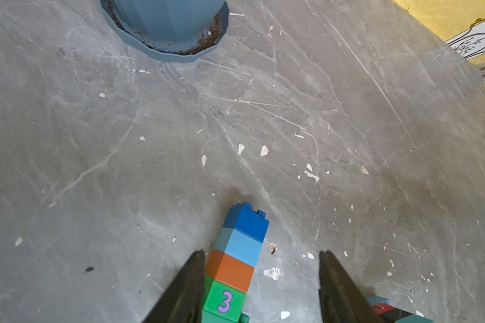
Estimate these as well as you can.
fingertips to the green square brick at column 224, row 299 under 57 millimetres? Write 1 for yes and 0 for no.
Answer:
0
